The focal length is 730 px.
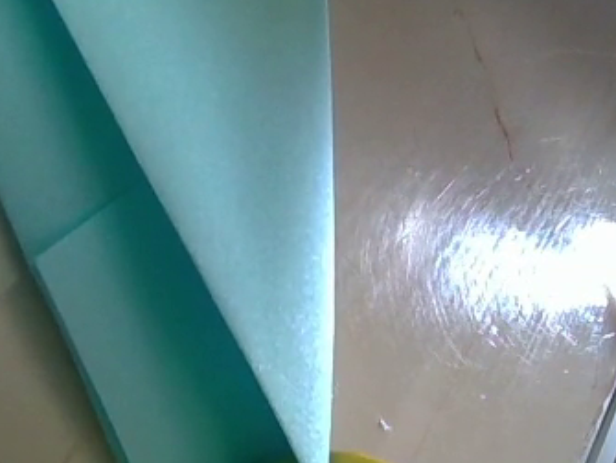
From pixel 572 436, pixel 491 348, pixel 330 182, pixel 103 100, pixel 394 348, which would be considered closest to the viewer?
pixel 103 100

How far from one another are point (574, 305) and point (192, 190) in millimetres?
146

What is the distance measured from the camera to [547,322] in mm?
172

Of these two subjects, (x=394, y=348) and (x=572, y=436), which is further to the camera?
(x=572, y=436)

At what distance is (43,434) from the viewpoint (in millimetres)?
68

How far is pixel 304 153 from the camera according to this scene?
0.080 meters

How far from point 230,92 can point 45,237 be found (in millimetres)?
22

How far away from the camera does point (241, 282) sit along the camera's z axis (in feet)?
0.242

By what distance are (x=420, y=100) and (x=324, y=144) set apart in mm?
35

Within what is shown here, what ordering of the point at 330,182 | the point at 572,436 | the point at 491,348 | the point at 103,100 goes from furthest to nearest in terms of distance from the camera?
the point at 572,436 > the point at 491,348 > the point at 330,182 > the point at 103,100

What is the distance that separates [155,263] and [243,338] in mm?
12

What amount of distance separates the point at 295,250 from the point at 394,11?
4.4 cm

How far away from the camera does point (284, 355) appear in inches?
3.06

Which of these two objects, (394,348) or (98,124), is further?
(394,348)

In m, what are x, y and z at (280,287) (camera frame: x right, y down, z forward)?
(-0.003, 0.006, 0.077)

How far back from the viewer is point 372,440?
0.379 ft

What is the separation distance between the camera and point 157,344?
2.86 inches

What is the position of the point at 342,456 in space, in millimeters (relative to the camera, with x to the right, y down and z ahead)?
(4, 28, 89)

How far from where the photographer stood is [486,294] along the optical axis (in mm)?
143

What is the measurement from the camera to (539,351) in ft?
0.561

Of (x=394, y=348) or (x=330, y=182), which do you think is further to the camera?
(x=394, y=348)

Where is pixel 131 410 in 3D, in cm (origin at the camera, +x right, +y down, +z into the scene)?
(-1.8, 1.8, 7.2)
